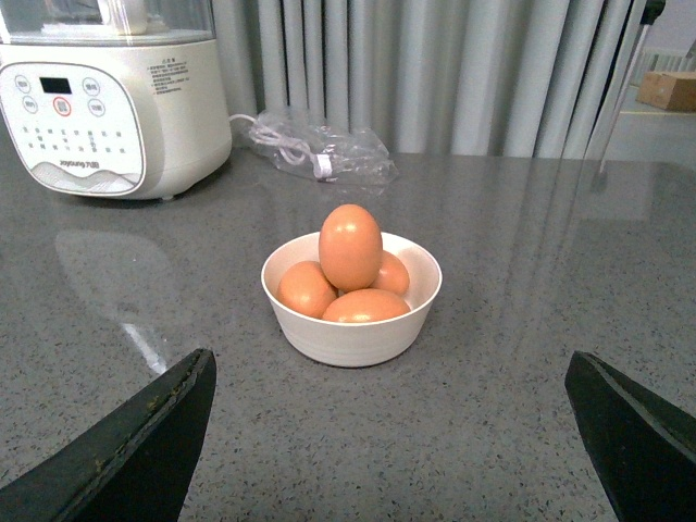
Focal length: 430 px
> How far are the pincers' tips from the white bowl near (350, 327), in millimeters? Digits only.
140
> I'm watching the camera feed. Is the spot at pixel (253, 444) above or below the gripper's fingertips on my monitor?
Below
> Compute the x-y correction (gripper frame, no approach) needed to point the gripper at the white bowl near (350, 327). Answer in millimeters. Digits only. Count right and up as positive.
-7, -80
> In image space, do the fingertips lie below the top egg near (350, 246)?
Yep
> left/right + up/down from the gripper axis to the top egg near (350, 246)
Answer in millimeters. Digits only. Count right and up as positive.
-7, -54
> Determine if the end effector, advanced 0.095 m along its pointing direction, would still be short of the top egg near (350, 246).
Yep
